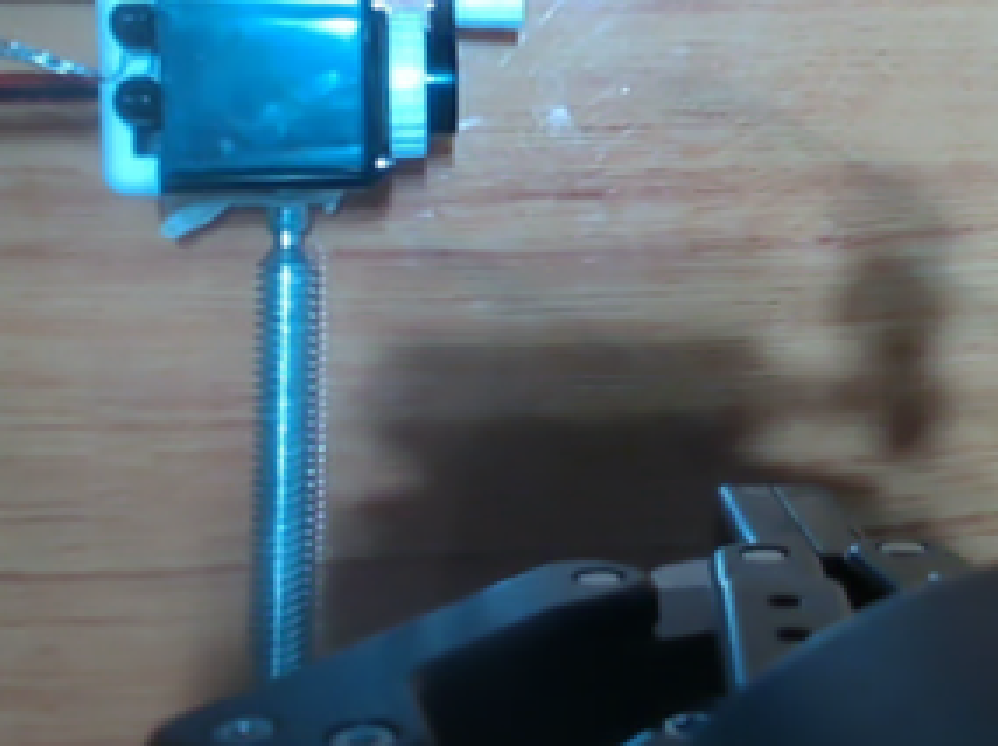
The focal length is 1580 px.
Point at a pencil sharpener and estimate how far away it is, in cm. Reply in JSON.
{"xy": [278, 82], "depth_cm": 32.7}
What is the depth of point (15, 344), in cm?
40.7
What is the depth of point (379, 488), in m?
0.412
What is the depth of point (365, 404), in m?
0.411
